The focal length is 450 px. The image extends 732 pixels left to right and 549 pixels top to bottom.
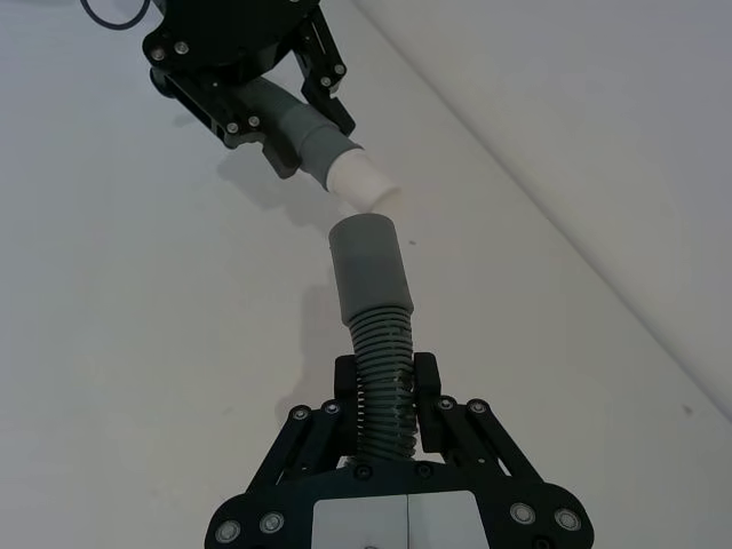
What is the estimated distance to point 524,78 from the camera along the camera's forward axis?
1.388 ft

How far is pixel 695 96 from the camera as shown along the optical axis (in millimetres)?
322

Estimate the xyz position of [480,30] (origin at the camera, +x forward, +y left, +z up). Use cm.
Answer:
(43.6, -11.0, 23.9)

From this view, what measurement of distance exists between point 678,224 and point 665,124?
0.275 ft

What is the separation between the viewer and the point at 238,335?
0.960ft

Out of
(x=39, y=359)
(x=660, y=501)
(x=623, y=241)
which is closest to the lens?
(x=39, y=359)

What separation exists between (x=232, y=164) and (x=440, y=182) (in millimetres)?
182

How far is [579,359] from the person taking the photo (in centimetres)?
35.1

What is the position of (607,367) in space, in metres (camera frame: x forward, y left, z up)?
(0.355, -0.191, -0.074)

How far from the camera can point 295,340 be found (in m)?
0.301

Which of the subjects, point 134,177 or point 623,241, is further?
point 623,241

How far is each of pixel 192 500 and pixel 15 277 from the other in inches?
6.95

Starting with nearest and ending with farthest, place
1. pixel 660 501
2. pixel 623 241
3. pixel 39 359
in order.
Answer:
pixel 39 359, pixel 660 501, pixel 623 241

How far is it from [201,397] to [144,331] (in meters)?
0.056

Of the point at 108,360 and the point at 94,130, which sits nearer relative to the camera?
the point at 108,360

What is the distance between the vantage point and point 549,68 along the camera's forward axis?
400mm

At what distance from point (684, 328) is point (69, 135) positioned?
53.0cm

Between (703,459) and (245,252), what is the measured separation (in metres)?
0.379

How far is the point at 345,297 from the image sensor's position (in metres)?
0.162

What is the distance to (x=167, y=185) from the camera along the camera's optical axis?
0.333m

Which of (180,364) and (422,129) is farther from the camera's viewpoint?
(422,129)

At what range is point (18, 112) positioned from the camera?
0.333 m

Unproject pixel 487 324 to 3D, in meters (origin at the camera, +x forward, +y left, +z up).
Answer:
(0.346, -0.092, -0.038)
